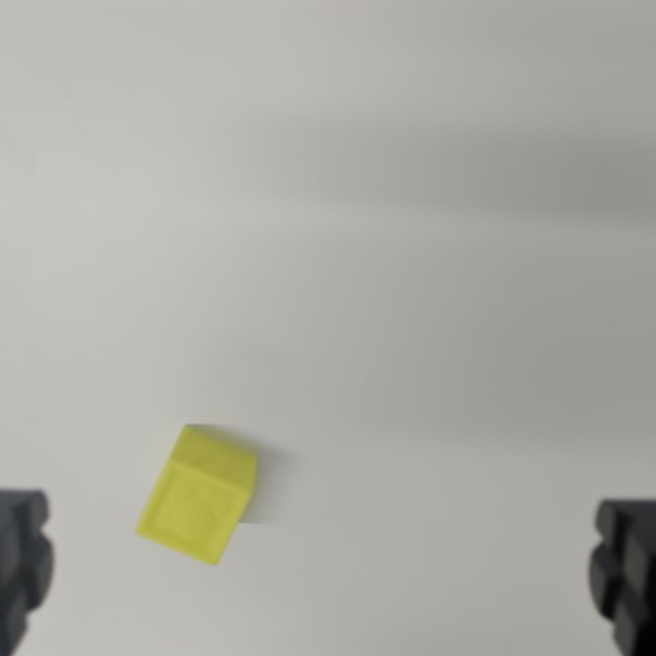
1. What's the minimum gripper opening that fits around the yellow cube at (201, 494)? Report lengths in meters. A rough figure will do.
That'd be about 0.05 m.
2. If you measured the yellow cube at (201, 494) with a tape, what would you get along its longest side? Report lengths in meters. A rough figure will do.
It's 0.08 m long.
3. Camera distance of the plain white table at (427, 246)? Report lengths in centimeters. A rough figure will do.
Maybe 44 cm.
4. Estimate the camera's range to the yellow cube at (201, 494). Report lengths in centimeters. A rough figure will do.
I'd say 42 cm.
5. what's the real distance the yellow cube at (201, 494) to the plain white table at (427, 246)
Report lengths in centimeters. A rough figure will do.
Close to 21 cm.
